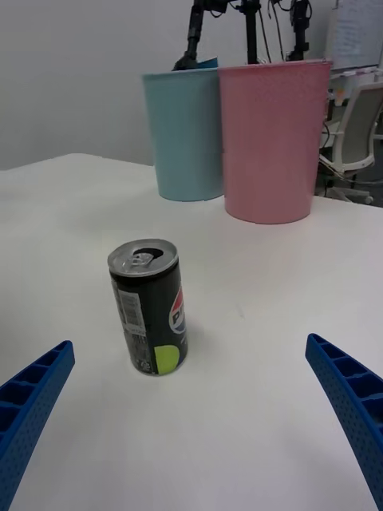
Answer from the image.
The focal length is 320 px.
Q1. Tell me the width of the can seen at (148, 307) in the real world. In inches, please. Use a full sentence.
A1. The true width of the can seen at (148, 307) is 2.0 in.

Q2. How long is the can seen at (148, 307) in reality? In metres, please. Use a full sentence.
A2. Tip to tip, the can seen at (148, 307) measures about 0.115 m.

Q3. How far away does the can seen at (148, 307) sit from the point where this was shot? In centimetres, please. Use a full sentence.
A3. In camera coordinates, the can seen at (148, 307) has a depth of 22.7 cm.

